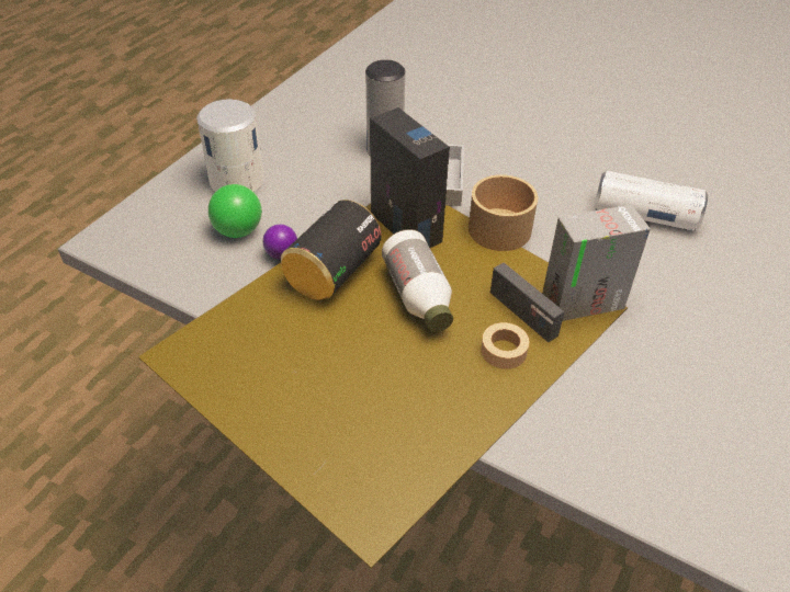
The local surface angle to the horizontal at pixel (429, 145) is 0°.
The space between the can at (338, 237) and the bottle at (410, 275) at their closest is 1.1cm.
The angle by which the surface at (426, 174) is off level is 90°.
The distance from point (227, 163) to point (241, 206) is 8.9cm.
